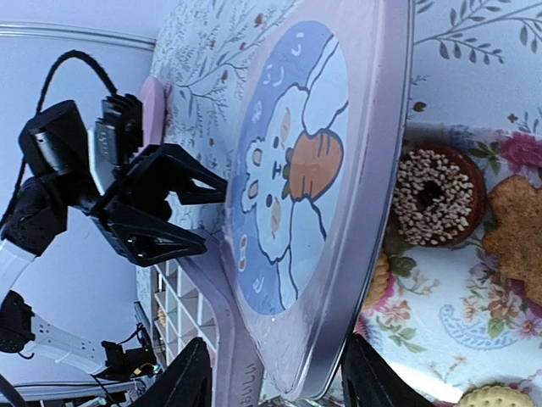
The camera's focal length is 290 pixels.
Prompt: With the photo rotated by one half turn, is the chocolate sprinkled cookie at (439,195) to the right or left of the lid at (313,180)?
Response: left

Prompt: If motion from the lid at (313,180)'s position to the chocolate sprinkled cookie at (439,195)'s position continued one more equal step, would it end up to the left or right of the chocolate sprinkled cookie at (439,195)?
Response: right

